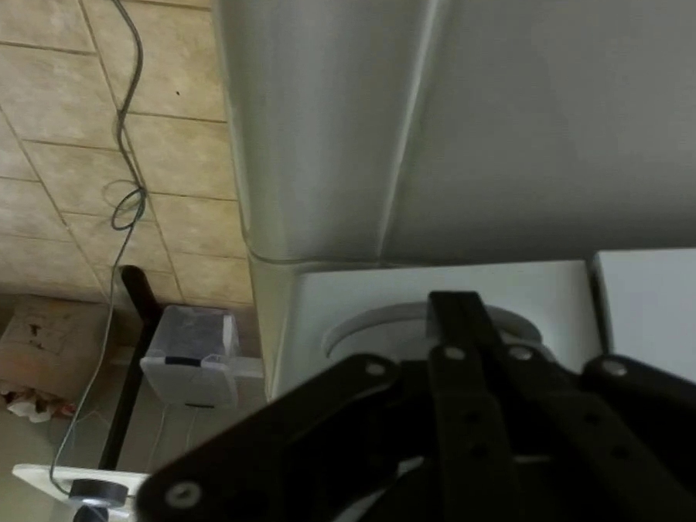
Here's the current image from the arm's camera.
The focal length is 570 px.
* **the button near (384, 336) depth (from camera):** 17.7 cm
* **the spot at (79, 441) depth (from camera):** 213.1 cm
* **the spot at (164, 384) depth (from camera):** 219.3 cm
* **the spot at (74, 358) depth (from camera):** 212.3 cm
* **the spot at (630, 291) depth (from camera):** 16.9 cm
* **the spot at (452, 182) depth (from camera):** 17.4 cm
